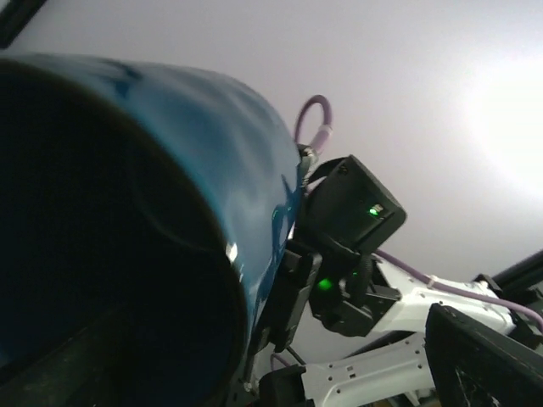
The point at (403, 88) is at a depth of 622 mm.
Along the optical axis, the point at (430, 78) is offset behind the point at (311, 241) by 350 mm.
The point at (297, 91) and the point at (311, 241) sit about 450 mm from each other.
Going straight from the point at (428, 220) to the point at (253, 47) covers 496 mm.
The point at (486, 236) sits 701 mm from the camera.
The straight-line distance between the point at (430, 78) and the point at (403, 88) is 51 mm.
The camera is separated from the point at (428, 220) by 699 mm.
